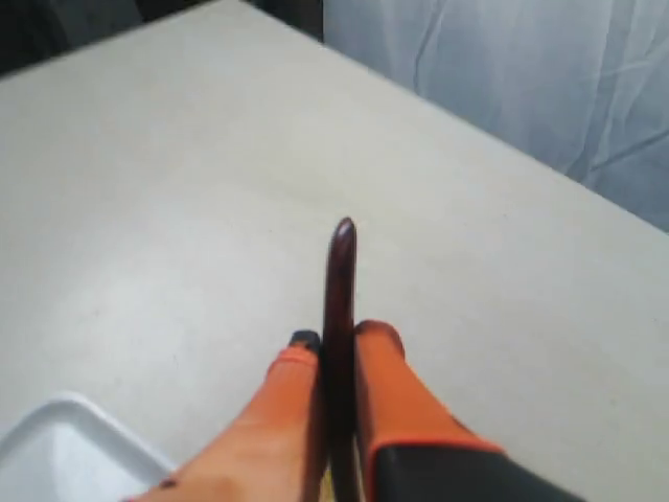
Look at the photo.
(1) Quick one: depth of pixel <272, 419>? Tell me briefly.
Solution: 7.8 cm from the camera.
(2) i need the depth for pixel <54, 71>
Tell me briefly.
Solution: About 62.3 cm from the camera.
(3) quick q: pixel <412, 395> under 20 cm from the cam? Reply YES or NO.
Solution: YES
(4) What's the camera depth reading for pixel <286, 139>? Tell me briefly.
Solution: About 53.9 cm.
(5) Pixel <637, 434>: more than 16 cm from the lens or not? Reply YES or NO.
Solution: YES
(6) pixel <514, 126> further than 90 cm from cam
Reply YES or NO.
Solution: NO
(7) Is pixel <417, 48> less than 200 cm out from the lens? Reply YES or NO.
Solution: YES
